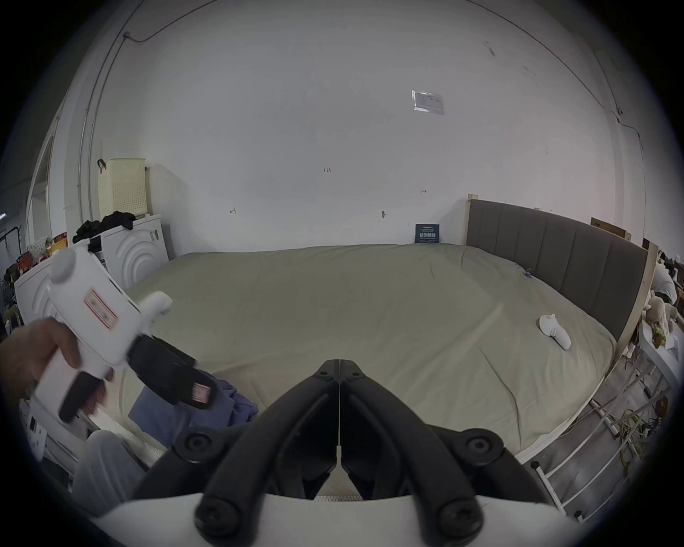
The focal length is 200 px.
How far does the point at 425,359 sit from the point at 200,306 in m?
0.66

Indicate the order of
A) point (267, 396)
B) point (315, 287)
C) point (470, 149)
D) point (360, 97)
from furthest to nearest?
point (470, 149) → point (360, 97) → point (315, 287) → point (267, 396)

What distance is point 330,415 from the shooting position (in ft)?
0.25

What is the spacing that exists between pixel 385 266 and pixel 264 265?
0.55 m

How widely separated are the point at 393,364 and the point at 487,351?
0.22m

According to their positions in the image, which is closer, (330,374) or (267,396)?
(330,374)

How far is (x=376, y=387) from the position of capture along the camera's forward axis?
2.99 inches

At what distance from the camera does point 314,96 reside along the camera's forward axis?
917mm

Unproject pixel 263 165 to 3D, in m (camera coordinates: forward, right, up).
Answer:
(1.074, -0.485, 0.666)

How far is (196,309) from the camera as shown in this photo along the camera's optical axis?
1.754 feet

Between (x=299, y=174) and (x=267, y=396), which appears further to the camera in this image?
(x=299, y=174)

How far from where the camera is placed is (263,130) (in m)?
0.99

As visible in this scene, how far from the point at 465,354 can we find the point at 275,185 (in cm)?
124.4

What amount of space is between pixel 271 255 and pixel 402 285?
0.70 m

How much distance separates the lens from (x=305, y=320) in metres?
0.50

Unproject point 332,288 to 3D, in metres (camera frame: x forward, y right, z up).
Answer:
(0.660, -0.030, -0.048)

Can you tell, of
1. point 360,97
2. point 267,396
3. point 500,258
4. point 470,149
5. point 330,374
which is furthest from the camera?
point 470,149

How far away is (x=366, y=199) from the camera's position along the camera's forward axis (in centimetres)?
117.2

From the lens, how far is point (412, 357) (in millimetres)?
372

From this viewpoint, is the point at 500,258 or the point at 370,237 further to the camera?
the point at 370,237

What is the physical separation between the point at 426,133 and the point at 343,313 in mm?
1224

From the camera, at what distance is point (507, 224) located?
0.76 m

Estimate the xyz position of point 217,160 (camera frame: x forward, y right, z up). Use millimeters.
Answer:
(1036, -820, 746)
